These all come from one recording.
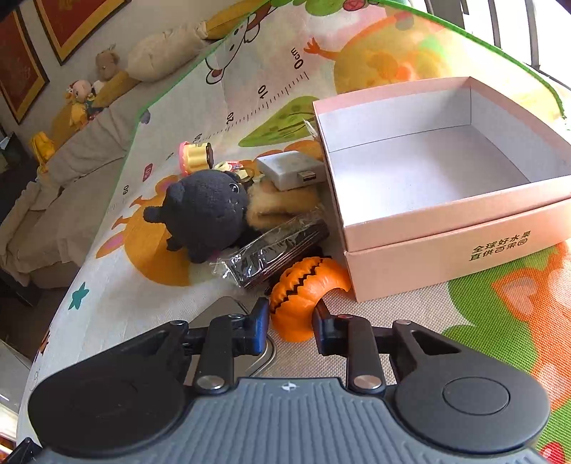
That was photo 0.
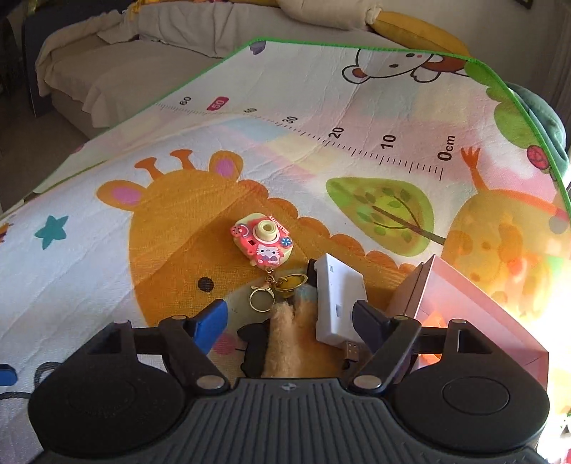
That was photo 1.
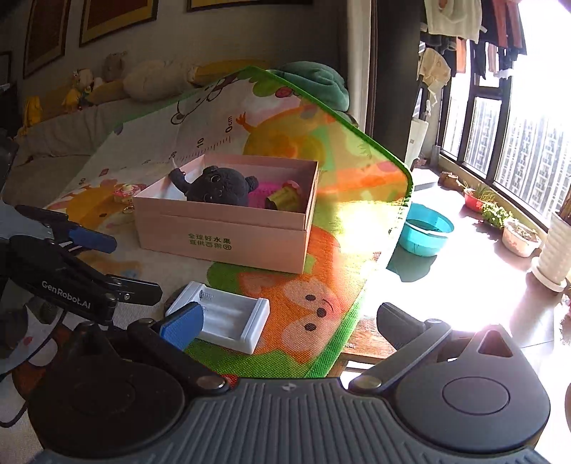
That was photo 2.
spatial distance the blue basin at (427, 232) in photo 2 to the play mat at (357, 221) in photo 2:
99.8cm
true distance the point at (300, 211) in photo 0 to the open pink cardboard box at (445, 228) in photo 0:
11.4cm
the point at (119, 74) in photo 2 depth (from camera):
115.8cm
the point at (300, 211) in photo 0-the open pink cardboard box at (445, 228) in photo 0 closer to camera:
The open pink cardboard box at (445, 228) in photo 0
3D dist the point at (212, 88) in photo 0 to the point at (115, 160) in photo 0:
94.5cm
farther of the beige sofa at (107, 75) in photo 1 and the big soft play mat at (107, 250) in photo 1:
The beige sofa
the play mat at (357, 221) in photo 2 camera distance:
36.9cm
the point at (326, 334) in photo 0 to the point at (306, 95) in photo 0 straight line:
42.6cm
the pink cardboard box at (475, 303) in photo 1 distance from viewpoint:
19.8cm
